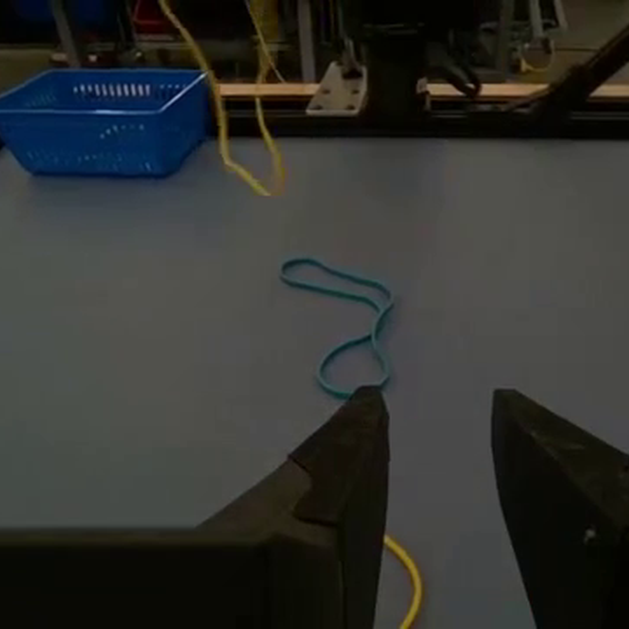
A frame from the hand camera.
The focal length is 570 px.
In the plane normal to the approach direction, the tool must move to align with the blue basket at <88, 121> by 0.242 meters to the left and 0.051 meters up.
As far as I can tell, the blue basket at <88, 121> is 0.424 meters from the camera.
